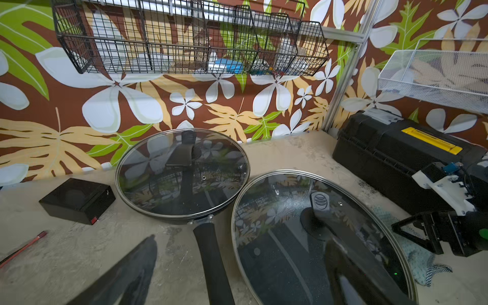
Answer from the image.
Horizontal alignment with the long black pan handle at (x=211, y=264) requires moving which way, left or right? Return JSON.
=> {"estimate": "left"}
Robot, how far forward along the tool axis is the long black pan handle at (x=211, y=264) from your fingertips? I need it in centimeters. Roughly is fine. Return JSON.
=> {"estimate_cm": 8}
